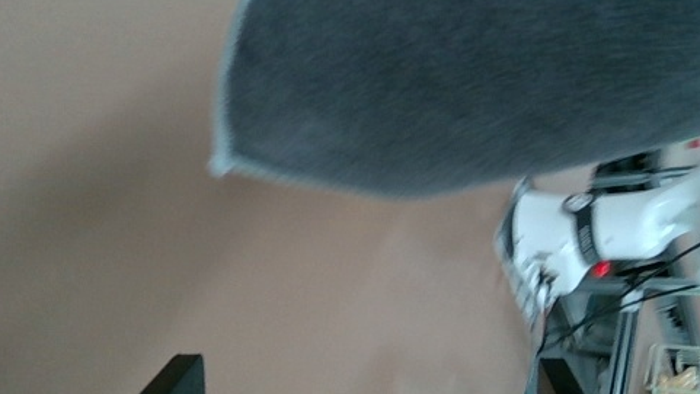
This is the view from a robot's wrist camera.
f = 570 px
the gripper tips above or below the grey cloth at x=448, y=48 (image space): below
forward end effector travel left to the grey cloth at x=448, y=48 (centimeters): 3.8
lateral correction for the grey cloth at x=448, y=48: right
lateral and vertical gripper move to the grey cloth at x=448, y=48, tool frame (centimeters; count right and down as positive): 2.4, -9.6
